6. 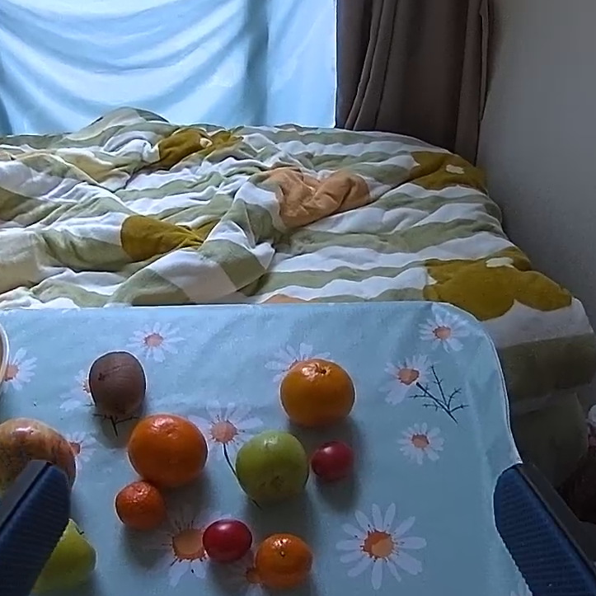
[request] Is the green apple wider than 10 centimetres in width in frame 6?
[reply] No.
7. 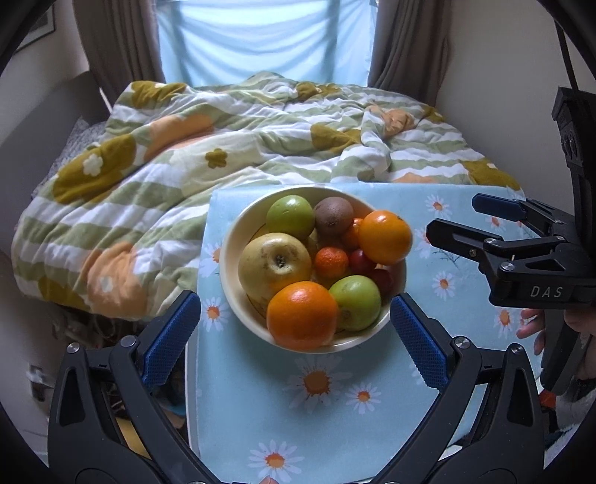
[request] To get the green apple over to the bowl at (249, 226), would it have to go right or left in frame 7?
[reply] Left.
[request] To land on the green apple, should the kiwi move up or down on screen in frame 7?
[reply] Down.
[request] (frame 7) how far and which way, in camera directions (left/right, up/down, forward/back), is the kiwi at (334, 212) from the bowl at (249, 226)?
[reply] 9.7 centimetres right, 1.4 centimetres up, 2.3 centimetres back.
